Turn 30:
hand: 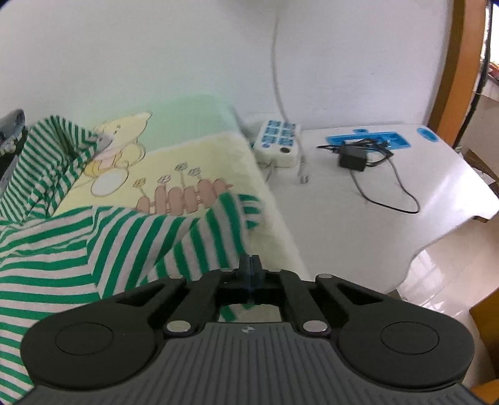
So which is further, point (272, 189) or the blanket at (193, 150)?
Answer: point (272, 189)
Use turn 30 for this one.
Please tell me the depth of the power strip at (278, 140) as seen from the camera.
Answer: Roughly 50.9 cm.
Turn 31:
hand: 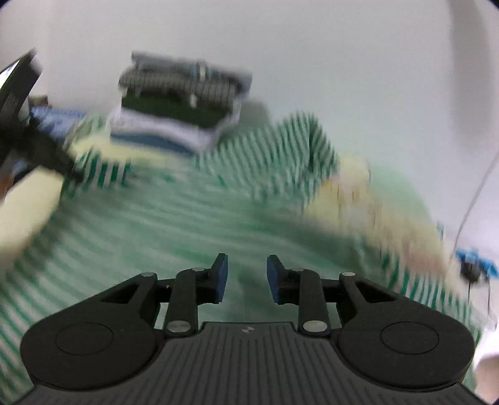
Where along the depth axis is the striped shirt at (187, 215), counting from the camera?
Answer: Roughly 26.9 cm from the viewpoint.
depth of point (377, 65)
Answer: 39.6 cm.
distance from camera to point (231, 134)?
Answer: Around 50.2 cm.
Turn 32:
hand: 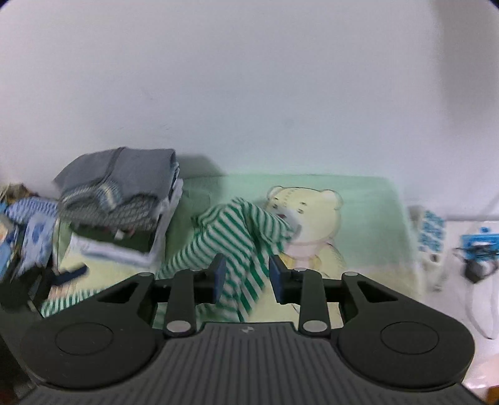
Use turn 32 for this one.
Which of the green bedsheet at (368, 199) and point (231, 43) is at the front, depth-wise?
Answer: The closer one is point (231, 43).
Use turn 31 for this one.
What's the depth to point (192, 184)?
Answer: 31.6 cm, roughly.
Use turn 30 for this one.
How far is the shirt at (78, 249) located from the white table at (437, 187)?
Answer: About 71.7 cm apart.
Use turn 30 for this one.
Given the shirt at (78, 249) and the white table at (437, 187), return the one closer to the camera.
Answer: The shirt is nearer.
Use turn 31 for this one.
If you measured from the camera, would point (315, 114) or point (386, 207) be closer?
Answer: Point (386, 207) sits closer.
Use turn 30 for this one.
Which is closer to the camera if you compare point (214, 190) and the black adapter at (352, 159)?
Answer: That would be point (214, 190).
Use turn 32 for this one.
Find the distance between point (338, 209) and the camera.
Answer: Looks like 40.8 cm.
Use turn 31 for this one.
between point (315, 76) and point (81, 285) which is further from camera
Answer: I think point (315, 76).
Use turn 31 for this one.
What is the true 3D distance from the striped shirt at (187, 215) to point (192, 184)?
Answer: Close to 6.3 cm.
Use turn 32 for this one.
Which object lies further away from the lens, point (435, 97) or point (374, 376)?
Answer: It would be point (435, 97).
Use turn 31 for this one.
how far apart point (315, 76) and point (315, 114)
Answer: Approximately 9.4 cm.
